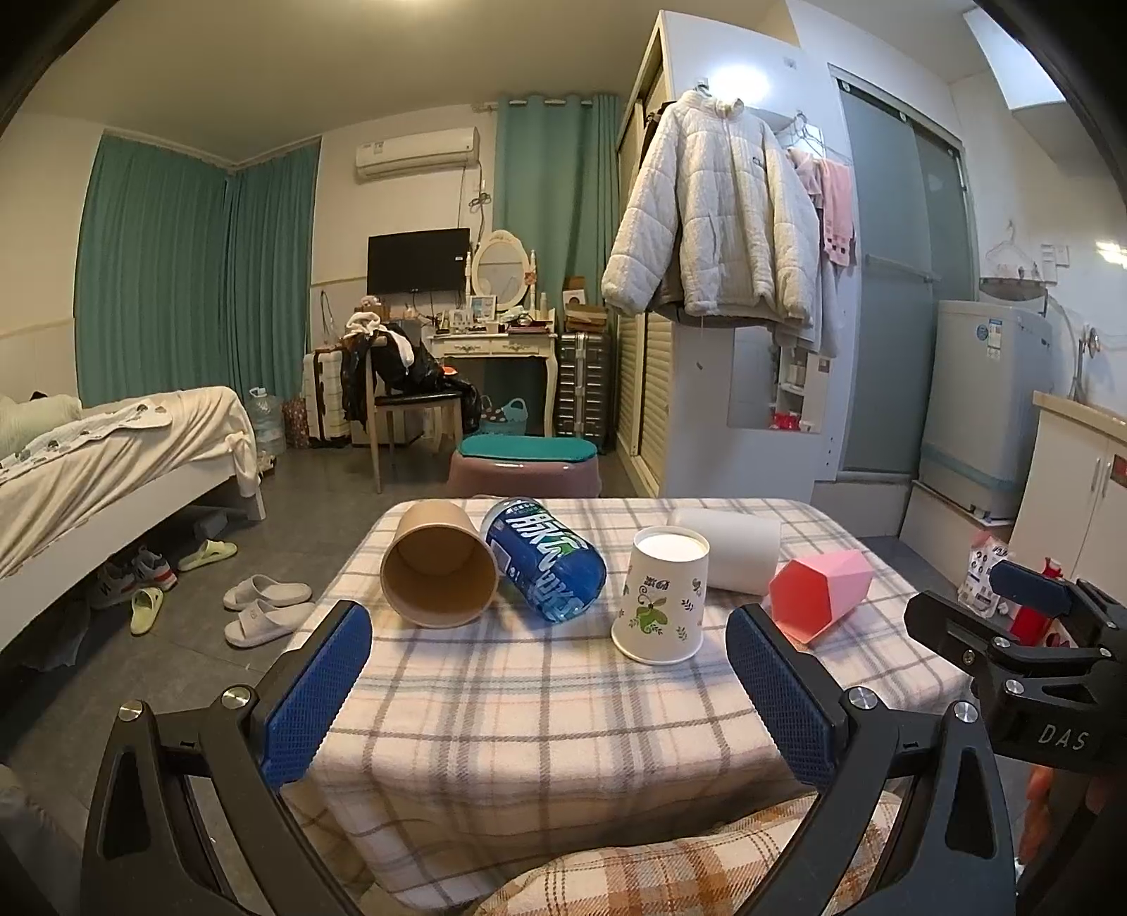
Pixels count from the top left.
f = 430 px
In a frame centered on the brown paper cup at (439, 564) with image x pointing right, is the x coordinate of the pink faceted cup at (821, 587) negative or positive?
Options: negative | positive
positive
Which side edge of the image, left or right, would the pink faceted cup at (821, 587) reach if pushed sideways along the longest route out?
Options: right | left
left
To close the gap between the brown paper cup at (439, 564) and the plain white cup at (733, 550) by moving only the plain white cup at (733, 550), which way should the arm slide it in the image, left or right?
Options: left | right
left
